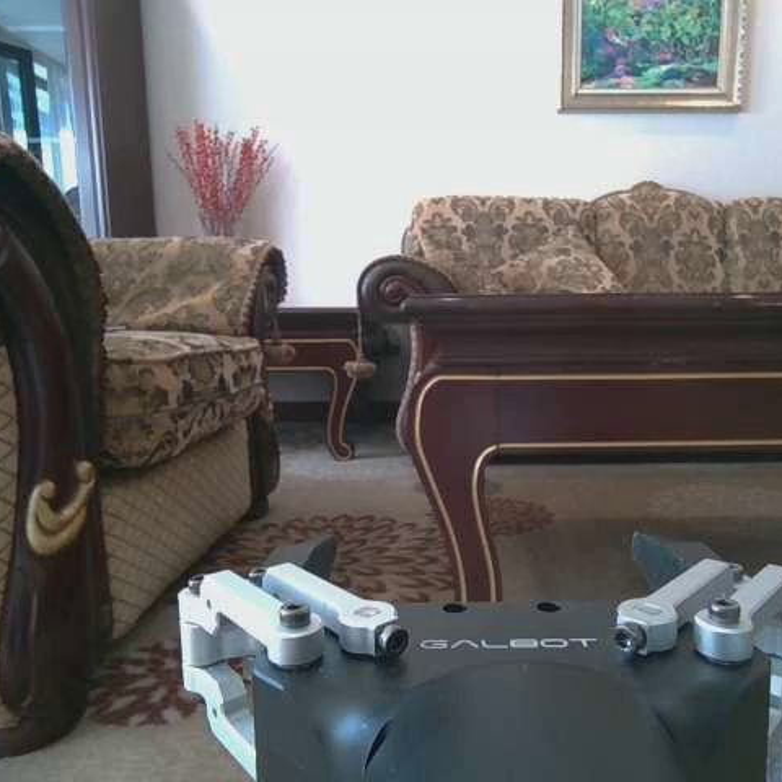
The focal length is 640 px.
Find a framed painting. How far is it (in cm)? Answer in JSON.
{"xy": [655, 56], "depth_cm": 274.1}
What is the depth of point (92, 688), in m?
0.838
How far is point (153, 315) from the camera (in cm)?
135.9
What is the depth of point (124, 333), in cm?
103.2
